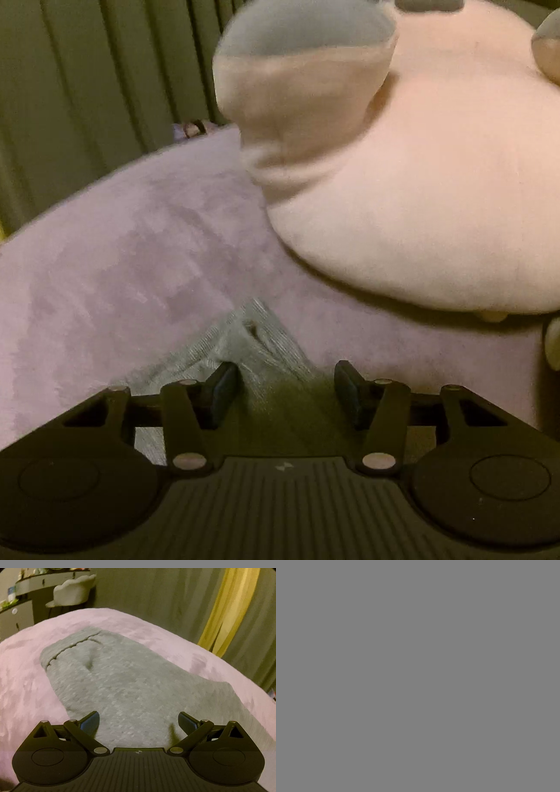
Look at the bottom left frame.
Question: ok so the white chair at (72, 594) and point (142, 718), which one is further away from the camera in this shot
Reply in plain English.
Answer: Of the white chair at (72, 594) and point (142, 718), the camera is farther from the white chair at (72, 594).

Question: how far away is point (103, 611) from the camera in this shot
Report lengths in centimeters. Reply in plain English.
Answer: Seen from the camera, point (103, 611) lies at a depth of 49.2 cm.

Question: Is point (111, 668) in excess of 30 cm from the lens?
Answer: no

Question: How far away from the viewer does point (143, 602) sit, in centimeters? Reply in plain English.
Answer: Point (143, 602) is at a depth of 110.5 cm.

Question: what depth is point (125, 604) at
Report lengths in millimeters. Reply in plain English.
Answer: The camera is separated from point (125, 604) by 1196 mm.

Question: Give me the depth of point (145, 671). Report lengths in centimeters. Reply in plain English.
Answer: The range from the camera to point (145, 671) is 23.2 cm.

